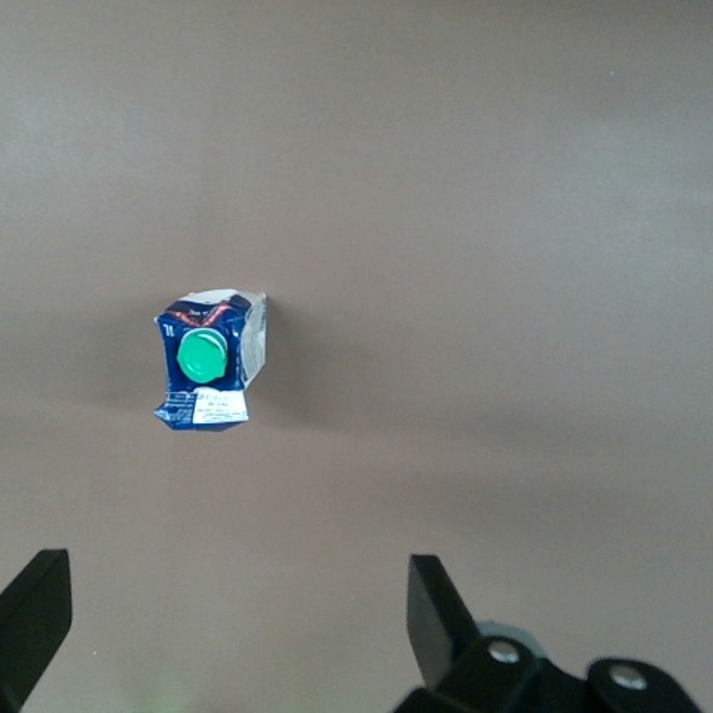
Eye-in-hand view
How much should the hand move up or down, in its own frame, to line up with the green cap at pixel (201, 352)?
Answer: 40 mm up
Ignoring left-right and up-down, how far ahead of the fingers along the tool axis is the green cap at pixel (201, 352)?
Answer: 208 mm
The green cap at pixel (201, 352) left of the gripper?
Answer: Yes
